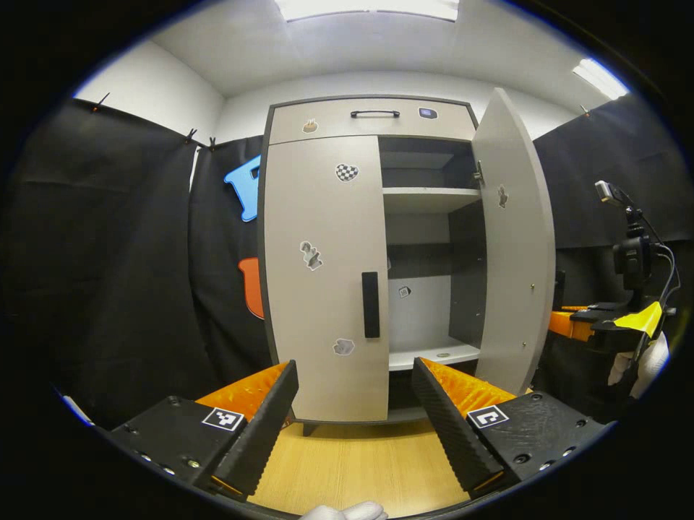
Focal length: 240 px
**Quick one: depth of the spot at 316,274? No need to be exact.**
46cm

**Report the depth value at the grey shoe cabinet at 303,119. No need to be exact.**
45cm

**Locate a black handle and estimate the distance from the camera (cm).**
369,305, 42cm

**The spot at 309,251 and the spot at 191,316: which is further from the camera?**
the spot at 191,316

